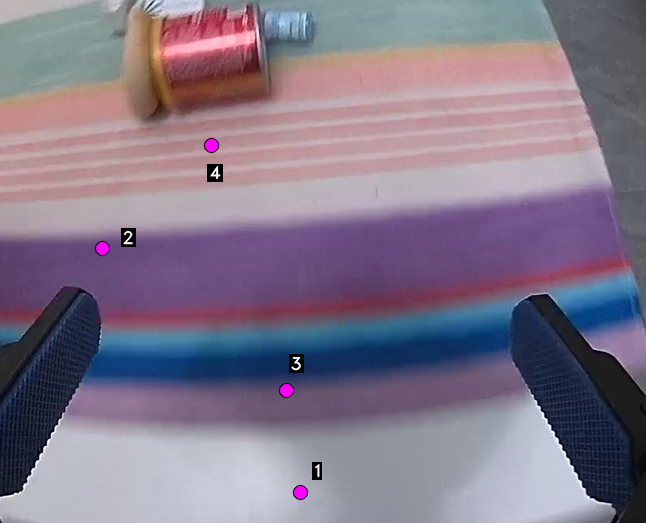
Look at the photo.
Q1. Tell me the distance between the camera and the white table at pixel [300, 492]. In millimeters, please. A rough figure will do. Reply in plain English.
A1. About 238 millimetres from the camera.

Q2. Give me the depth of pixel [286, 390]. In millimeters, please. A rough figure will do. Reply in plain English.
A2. Somewhere near 250 millimetres.

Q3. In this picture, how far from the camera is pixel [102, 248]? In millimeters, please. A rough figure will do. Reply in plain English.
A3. 272 millimetres, roughly.

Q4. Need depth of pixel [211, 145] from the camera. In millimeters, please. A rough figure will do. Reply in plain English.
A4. 285 millimetres, roughly.

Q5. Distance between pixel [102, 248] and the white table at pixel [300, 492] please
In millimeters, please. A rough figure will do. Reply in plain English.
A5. They're about 175 millimetres apart.

